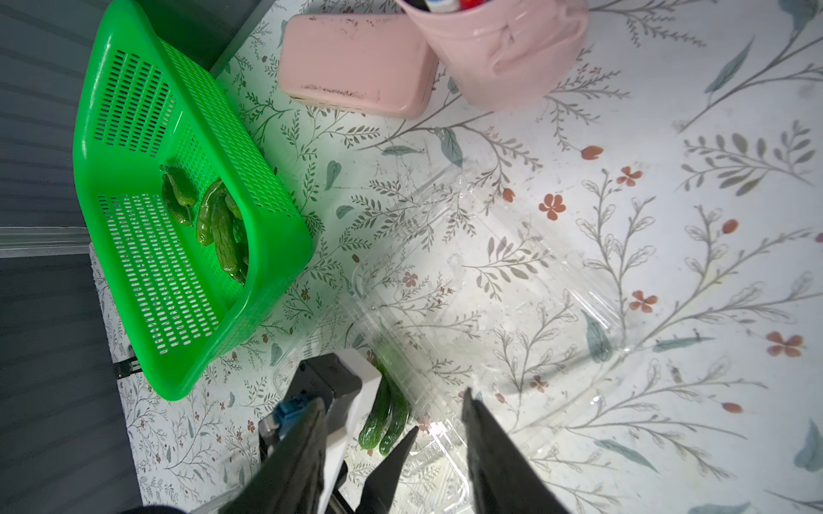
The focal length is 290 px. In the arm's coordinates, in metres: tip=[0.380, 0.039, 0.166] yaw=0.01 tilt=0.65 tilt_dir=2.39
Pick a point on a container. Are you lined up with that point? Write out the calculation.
Container: at (512, 289)
Spot straight below the gripper: (495, 314)
Error right in the picture ≈ 0.012 m
Error up in the picture ≈ 0.020 m
Picture right, in the arm's axes = (cos(yaw), sin(yaw)) = (cos(0.01), sin(0.01)) = (1.000, 0.010)
Picture up, in the arm's axes = (-sin(yaw), cos(yaw)) = (-0.010, 1.000)
Move = error right × picture right + error up × picture up = 0.012 × (1.000, 0.010) + 0.020 × (-0.010, 1.000) = (0.012, 0.020) m
Goal = tip + move = (0.380, 0.039) + (0.012, 0.020) = (0.392, 0.059) m
Length of the move = √(0.012² + 0.020²) = 0.023 m
Lined up (within 0.02 m)? 0.023 ≥ 0.02, so no
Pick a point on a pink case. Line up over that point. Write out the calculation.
Pink case: at (355, 62)
Spot straight below the gripper: (495, 314)
Error right in the picture ≈ -0.113 m
Error up in the picture ≈ 0.197 m
Picture right, in the arm's axes = (cos(yaw), sin(yaw)) = (cos(0.01), sin(0.01)) = (1.000, 0.010)
Picture up, in the arm's axes = (-sin(yaw), cos(yaw)) = (-0.010, 1.000)
Move = error right × picture right + error up × picture up = -0.113 × (1.000, 0.010) + 0.197 × (-0.010, 1.000) = (-0.115, 0.196) m
Goal = tip + move = (0.380, 0.039) + (-0.115, 0.196) = (0.265, 0.235) m
Length of the move = √((-0.115)² + 0.196²) = 0.227 m
Lined up before moving (within 0.02 m)? 0.227 ≥ 0.02, so no
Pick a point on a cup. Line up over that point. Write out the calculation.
Cup: at (503, 52)
Spot straight below the gripper: (495, 314)
Error right in the picture ≈ 0.017 m
Error up in the picture ≈ 0.144 m
Picture right, in the arm's axes = (cos(yaw), sin(yaw)) = (cos(0.01), sin(0.01)) = (1.000, 0.010)
Picture up, in the arm's axes = (-sin(yaw), cos(yaw)) = (-0.010, 1.000)
Move = error right × picture right + error up × picture up = 0.017 × (1.000, 0.010) + 0.144 × (-0.010, 1.000) = (0.016, 0.144) m
Goal = tip + move = (0.380, 0.039) + (0.016, 0.144) = (0.396, 0.183) m
Length of the move = √(0.016² + 0.144²) = 0.145 m
Lined up before moving (within 0.02 m)? 0.145 ≥ 0.02, so no
